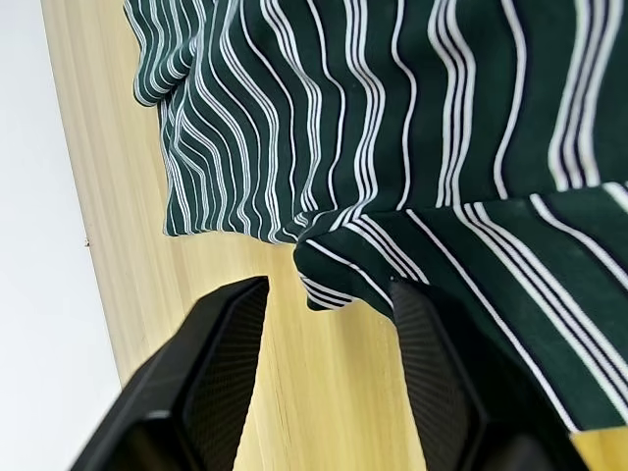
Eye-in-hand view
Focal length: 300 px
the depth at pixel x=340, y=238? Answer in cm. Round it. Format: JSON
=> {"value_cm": 11}
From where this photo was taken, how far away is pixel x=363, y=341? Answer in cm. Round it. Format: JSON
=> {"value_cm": 16}
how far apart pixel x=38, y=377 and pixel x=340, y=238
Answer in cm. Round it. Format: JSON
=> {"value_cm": 76}
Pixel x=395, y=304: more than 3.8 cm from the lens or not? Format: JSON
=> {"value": true}
